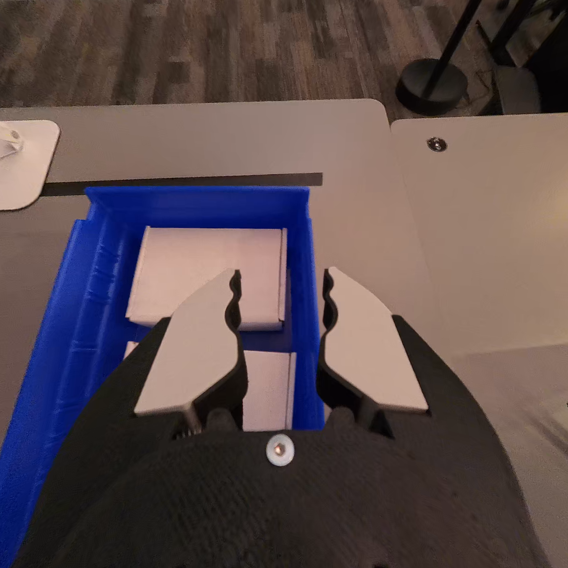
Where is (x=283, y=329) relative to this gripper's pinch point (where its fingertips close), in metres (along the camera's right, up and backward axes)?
(0.001, -0.060, -0.138)

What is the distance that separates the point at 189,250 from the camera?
25.7 centimetres

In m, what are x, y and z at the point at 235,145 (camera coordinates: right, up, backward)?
(-0.077, 0.219, -0.377)

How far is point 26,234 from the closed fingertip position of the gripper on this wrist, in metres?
0.393

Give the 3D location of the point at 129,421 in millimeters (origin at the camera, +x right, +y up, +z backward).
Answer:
(-38, -34, -59)

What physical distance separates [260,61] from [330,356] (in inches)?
81.15

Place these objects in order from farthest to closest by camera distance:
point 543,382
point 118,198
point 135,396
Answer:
point 543,382 > point 118,198 > point 135,396

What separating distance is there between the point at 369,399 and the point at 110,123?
531 millimetres

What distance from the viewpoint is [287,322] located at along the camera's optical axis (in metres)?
0.286

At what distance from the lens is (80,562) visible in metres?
0.037

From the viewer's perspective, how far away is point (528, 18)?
165.0 cm

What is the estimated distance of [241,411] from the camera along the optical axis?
0.207m

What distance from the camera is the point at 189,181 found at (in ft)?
1.162

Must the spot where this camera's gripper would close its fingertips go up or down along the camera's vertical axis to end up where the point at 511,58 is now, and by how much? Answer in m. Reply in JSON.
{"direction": "up", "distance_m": 1.407}

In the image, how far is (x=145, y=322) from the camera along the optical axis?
24.1 cm

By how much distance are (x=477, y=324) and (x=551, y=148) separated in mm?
366

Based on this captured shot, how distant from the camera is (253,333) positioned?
28.1 cm

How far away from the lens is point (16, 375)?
26.6 cm

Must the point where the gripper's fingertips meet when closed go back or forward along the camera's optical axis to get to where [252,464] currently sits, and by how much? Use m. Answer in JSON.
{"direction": "back", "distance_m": 0.097}

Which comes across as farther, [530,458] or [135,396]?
[530,458]

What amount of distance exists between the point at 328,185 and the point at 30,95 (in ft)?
7.054

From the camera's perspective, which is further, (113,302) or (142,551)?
(113,302)

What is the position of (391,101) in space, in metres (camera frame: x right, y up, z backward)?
(0.637, 1.083, -1.415)

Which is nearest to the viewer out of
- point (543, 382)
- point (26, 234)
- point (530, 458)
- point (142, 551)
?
point (142, 551)

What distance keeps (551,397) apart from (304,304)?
34.3 centimetres

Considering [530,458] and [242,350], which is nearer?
[242,350]

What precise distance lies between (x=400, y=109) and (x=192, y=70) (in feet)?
4.285
